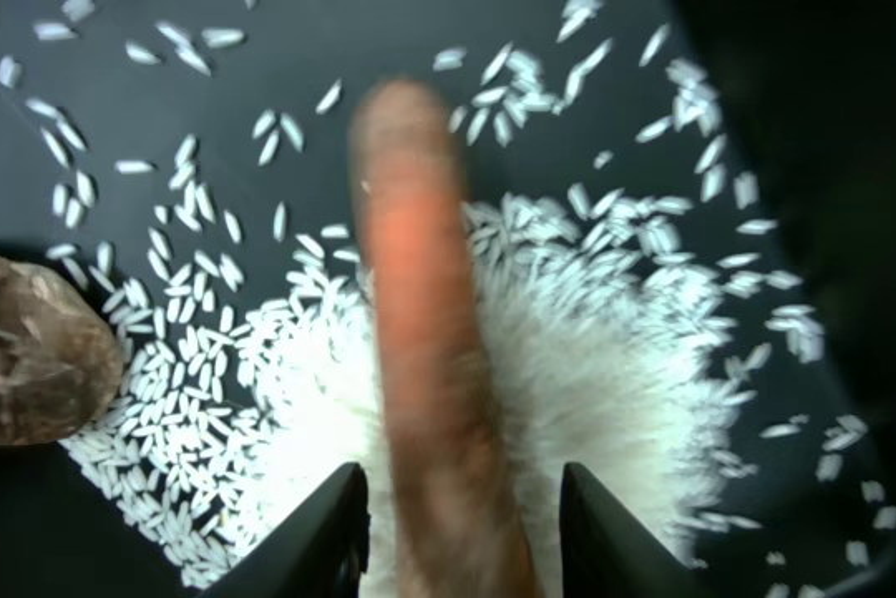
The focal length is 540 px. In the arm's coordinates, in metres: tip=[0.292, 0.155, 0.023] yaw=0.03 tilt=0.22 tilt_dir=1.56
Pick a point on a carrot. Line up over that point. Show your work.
Carrot: pixel (425, 316)
Going straight down, the gripper lands at: (461, 466)
Offset right in the picture ≈ -0.007 m
Offset up in the picture ≈ 0.028 m
Picture right, in the arm's axes = (cos(yaw), sin(yaw)) = (cos(0.03), sin(0.03)) = (1.000, 0.030)
Picture up, in the arm's axes = (-sin(yaw), cos(yaw)) = (-0.030, 1.000)
Move = offset right × picture right + offset up × picture up = -0.007 × (1.000, 0.030) + 0.028 × (-0.030, 1.000) = (-0.008, 0.028) m
New position = tip + move = (0.292, 0.155) + (-0.008, 0.028) = (0.284, 0.183) m
Distance to move = √((-0.008)² + 0.028²) = 0.029 m
Lined up before moving (within 0.02 m)? 0.029 ≥ 0.02, so no
